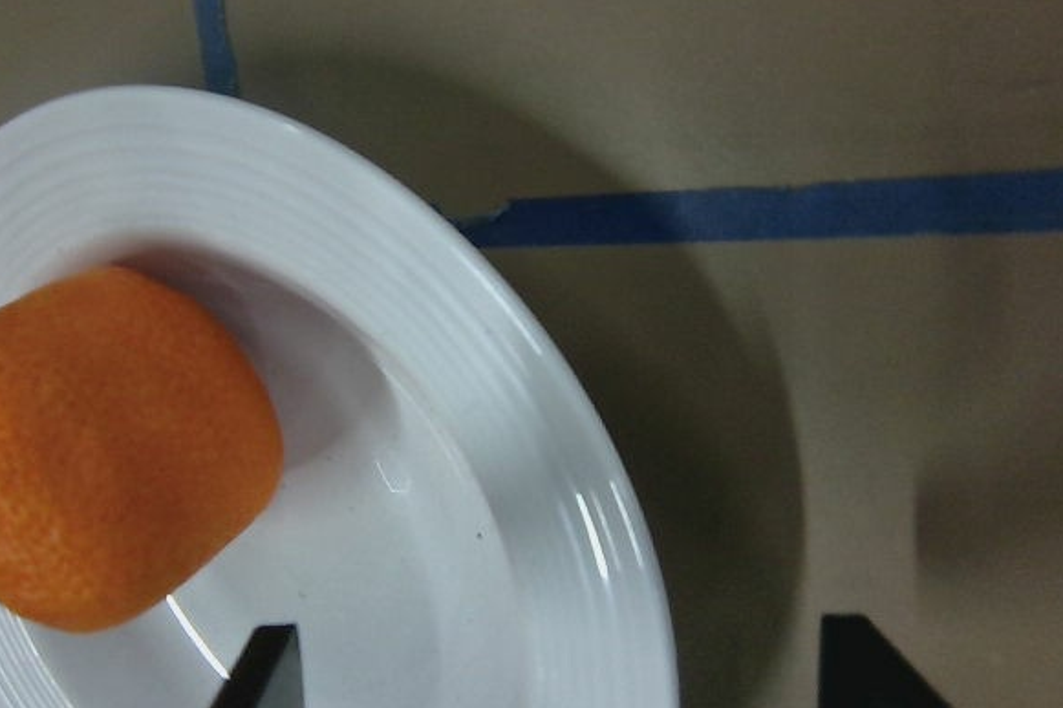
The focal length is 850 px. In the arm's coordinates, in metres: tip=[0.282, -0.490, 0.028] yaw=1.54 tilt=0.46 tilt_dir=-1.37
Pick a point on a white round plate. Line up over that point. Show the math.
White round plate: pixel (449, 542)
Where the gripper would land: (562, 626)
Error right in the picture ≈ -0.035 m
Error up in the picture ≈ 0.002 m
Picture right, in the arm's axes = (cos(yaw), sin(yaw)) = (cos(1.54), sin(1.54)) = (0.031, 1.000)
Picture up, in the arm's axes = (-sin(yaw), cos(yaw)) = (-1.000, 0.031)
Move = error right · picture right + error up · picture up = -0.035 · (0.031, 1.000) + 0.002 · (-1.000, 0.031) = (-0.003, -0.035) m
Goal = tip + move = (0.282, -0.490) + (-0.003, -0.035) = (0.279, -0.525) m
Length of the move = √((-0.003)² + (-0.035)²) = 0.035 m
Lined up to begin with (within 0.02 m)? 0.035 ≥ 0.02, so no
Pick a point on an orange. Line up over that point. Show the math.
Orange: pixel (92, 432)
Where the gripper would land: (562, 626)
Error right in the picture ≈ -0.080 m
Error up in the picture ≈ 0.040 m
Picture right, in the arm's axes = (cos(yaw), sin(yaw)) = (cos(1.54), sin(1.54)) = (0.031, 1.000)
Picture up, in the arm's axes = (-sin(yaw), cos(yaw)) = (-1.000, 0.031)
Move = error right · picture right + error up · picture up = -0.080 · (0.031, 1.000) + 0.040 · (-1.000, 0.031) = (-0.042, -0.079) m
Goal = tip + move = (0.282, -0.490) + (-0.042, -0.079) = (0.240, -0.569) m
Length of the move = √((-0.042)² + (-0.079)²) = 0.089 m
Lined up to begin with (within 0.02 m)? 0.089 ≥ 0.02, so no
